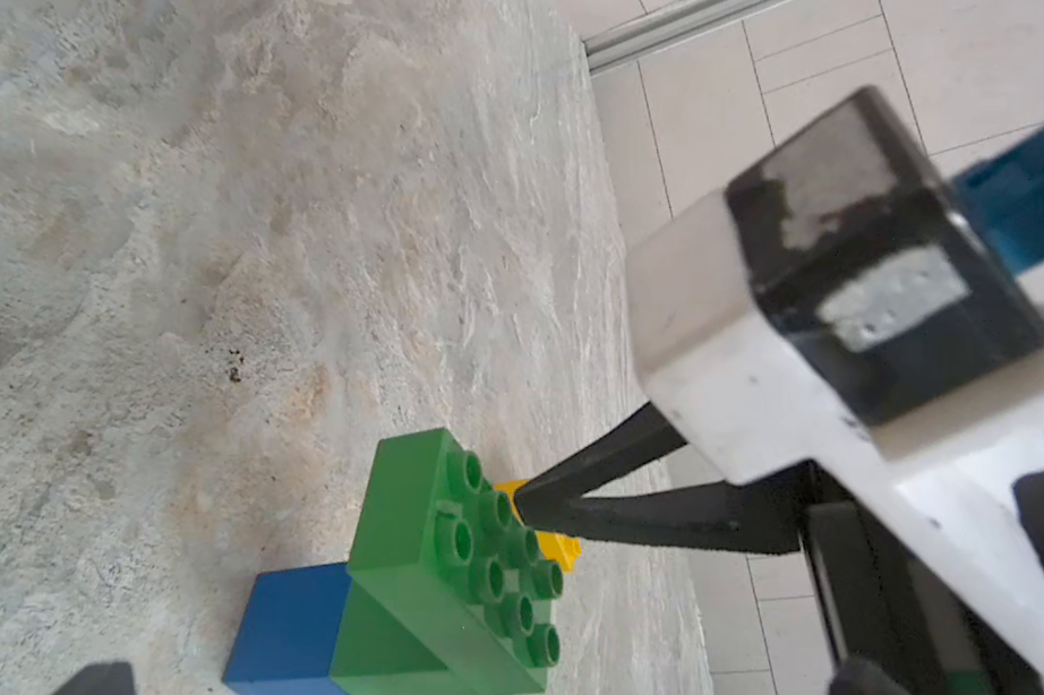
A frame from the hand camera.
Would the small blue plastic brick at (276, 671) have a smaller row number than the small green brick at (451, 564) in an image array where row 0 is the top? No.
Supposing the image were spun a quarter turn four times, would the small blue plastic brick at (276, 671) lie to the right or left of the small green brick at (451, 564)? Left.
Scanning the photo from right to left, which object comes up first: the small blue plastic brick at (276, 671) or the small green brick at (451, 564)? The small green brick.
